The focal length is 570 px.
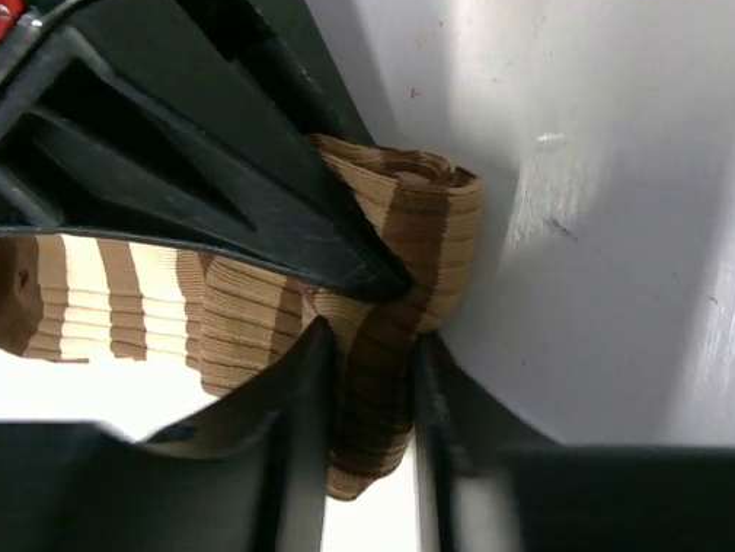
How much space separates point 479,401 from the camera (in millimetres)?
91

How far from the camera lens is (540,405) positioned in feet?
0.449

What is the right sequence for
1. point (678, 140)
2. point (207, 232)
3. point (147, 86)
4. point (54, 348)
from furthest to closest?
point (54, 348)
point (207, 232)
point (678, 140)
point (147, 86)

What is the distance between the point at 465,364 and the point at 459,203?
48 mm

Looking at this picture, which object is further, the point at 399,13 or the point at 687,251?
the point at 399,13

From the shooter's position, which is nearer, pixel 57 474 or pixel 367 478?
pixel 57 474

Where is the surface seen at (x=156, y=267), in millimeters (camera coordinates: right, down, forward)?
(-70, -3, 195)

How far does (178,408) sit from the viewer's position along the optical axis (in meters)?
0.222

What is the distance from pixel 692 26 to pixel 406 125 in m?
0.066

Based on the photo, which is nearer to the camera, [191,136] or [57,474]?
[57,474]

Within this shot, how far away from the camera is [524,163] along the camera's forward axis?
0.128m

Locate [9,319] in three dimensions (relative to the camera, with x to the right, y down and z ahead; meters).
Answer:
(-0.137, 0.017, 0.225)

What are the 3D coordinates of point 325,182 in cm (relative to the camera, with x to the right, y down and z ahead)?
(-0.8, -1.8, 11.3)

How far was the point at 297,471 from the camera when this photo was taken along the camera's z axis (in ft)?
0.277

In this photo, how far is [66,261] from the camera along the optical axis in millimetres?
213

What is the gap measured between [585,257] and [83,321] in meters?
0.180

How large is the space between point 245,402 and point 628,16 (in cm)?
10.4

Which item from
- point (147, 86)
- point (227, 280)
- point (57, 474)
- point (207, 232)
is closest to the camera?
point (57, 474)

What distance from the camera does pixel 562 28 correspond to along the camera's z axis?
0.387 ft

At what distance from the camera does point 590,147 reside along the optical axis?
11.9 cm

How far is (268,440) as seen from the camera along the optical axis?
7.4 cm

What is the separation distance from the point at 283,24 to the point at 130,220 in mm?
56
